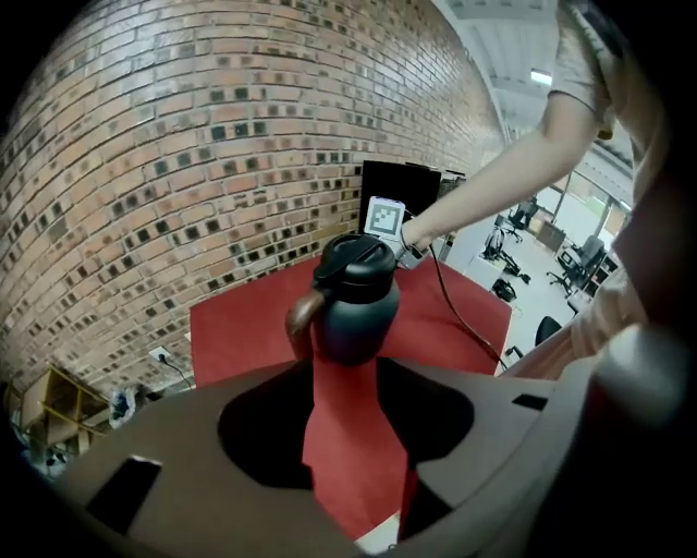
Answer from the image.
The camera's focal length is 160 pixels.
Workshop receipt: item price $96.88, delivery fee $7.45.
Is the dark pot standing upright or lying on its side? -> Standing upright
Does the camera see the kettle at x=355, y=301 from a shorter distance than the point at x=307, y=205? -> yep
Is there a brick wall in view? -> Yes, there is.
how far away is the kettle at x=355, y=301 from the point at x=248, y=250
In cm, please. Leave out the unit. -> 62
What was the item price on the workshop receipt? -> $96.88
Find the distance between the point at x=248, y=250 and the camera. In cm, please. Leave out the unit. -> 63
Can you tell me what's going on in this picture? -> A gripper is positioned around a dark kettle-like pot with a brown handle on a red surface, while a person's arm reaches in beside a brick wall.
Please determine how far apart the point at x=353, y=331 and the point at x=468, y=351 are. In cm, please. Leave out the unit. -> 31
